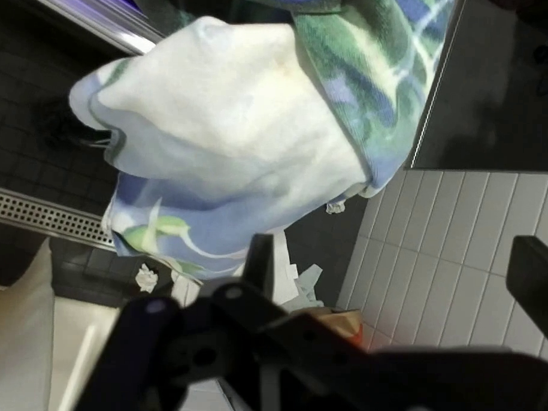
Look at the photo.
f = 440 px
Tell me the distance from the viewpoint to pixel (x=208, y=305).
11.6 centimetres from the camera.
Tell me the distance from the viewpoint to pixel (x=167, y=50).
27.3 centimetres from the camera.
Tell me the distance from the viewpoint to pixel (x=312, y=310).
121.0 centimetres from the camera.
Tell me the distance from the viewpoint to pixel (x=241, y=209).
38.6 centimetres from the camera.
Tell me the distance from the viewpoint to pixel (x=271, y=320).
9.9 centimetres from the camera.
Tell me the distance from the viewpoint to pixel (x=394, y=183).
131.7 centimetres from the camera.
